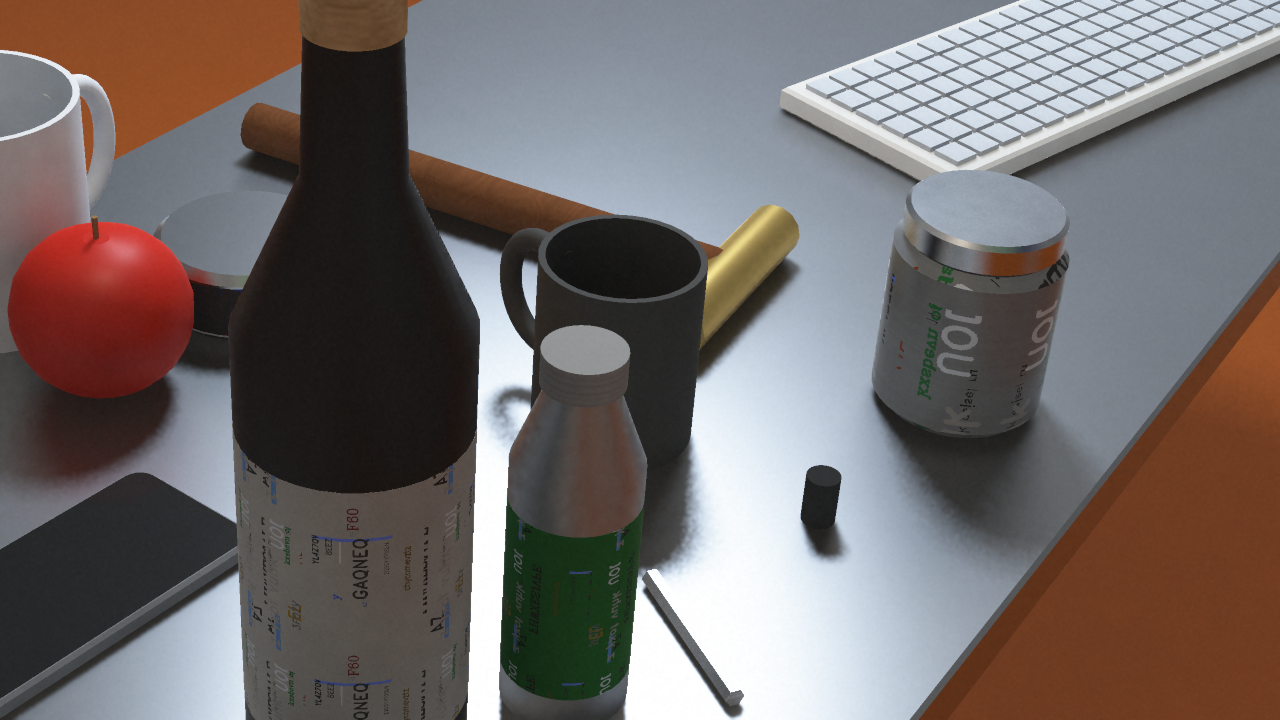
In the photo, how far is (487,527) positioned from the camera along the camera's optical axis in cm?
86.5

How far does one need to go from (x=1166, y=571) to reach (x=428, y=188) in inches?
39.44

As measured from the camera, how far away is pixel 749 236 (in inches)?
40.31

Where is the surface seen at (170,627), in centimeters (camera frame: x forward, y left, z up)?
(80.2, 17.7, -10.1)

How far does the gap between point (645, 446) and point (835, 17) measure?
0.494m

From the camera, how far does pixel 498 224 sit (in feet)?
3.448

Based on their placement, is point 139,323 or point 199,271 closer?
point 139,323

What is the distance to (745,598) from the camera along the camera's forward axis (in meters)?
0.839

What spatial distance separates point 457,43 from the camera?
1239 mm

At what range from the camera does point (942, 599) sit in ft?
2.780

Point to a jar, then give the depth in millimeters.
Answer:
(971,303), 897 millimeters

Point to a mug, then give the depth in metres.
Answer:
(45, 159), 0.909 metres

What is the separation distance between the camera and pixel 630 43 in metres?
1.256

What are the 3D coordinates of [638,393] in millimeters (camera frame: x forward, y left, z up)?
(879, 1, -14)

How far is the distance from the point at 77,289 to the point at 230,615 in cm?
16.2

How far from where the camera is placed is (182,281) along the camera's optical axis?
90.7cm

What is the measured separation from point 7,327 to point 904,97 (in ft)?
1.672

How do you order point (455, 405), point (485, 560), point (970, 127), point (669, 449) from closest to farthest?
point (455, 405) → point (485, 560) → point (669, 449) → point (970, 127)
